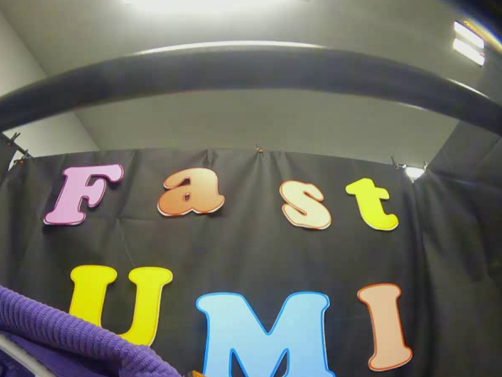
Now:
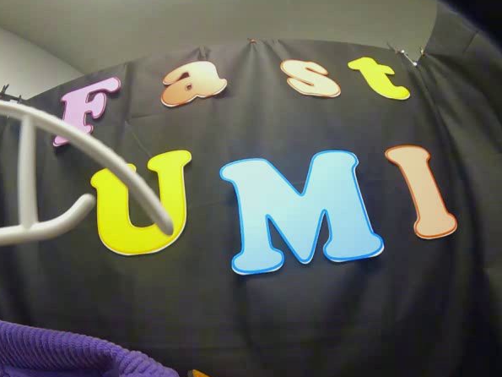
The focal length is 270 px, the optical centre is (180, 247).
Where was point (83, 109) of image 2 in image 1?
[81, 192]
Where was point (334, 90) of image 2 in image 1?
[324, 221]
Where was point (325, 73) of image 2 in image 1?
[320, 199]
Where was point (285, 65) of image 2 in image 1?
[284, 187]
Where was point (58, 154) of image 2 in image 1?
[46, 232]
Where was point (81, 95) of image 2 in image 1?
[83, 174]
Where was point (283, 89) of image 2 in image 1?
[276, 216]
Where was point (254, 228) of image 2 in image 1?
[217, 359]
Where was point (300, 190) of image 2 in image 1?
[268, 329]
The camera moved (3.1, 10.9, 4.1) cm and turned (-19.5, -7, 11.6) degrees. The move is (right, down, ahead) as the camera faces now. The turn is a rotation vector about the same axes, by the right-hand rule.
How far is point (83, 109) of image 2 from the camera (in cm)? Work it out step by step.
Same point in image 1: (81, 192)
Lens distortion: too large to triangulate
Depth: about 88.7 cm
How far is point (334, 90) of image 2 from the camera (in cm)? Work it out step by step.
Same point in image 1: (324, 221)
Lens distortion: too large to triangulate
Depth: about 62.3 cm
